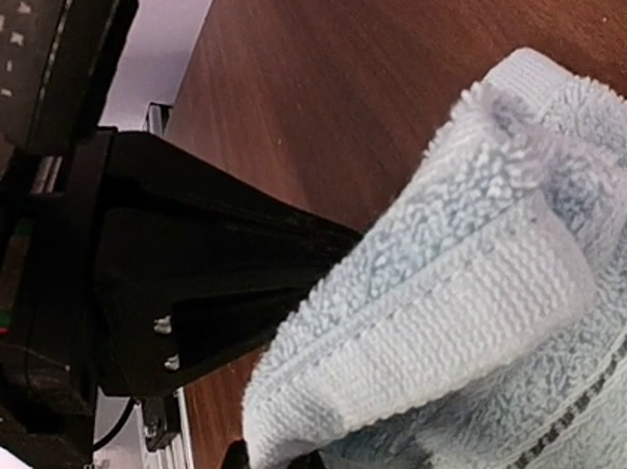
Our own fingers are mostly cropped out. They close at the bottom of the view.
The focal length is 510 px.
the towel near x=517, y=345 horizontal offset from tool tip ... right: 3.0 cm
